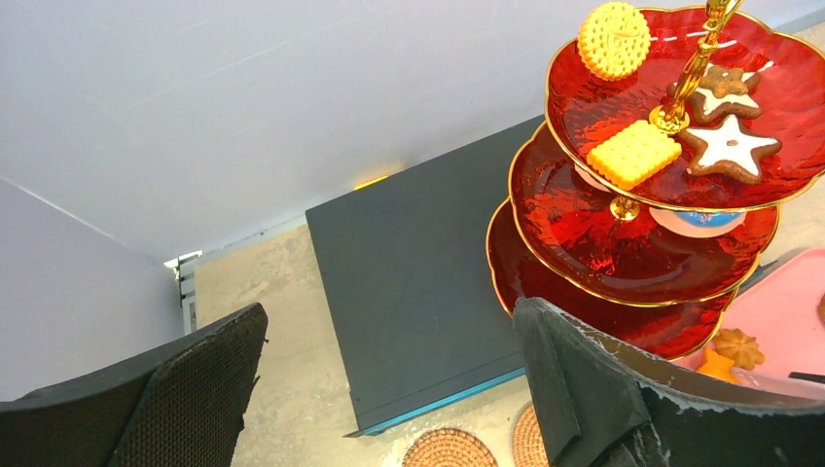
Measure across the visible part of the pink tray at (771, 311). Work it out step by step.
Real size ≈ 11.0 cm
Opposite edges: (773, 272), (773, 375)
Size in the image = 375 − 272 = 103 px
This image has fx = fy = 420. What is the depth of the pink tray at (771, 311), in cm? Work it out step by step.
Distance from the camera = focal length × real size ÷ size in the image = 420 × 11.0 ÷ 103 = 44.9 cm
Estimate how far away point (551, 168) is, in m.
0.36
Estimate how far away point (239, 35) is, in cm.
40.0
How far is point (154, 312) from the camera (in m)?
0.57
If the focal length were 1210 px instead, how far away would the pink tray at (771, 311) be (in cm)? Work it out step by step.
Distance from the camera = focal length × real size ÷ size in the image = 1210 × 11.0 ÷ 103 = 129.2 cm
